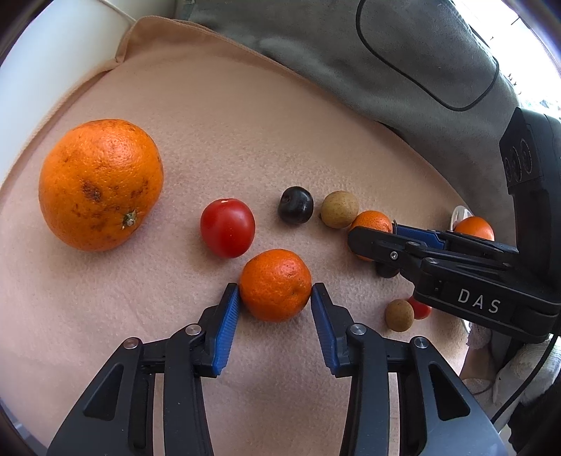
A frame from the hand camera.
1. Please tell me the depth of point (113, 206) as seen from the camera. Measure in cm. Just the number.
7.2
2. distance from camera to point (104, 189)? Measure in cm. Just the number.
6.5
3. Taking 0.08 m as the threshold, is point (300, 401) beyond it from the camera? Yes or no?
Yes
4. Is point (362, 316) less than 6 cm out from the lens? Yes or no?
No
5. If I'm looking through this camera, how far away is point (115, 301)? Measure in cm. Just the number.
9.4
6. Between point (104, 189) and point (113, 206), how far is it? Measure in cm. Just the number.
0.9
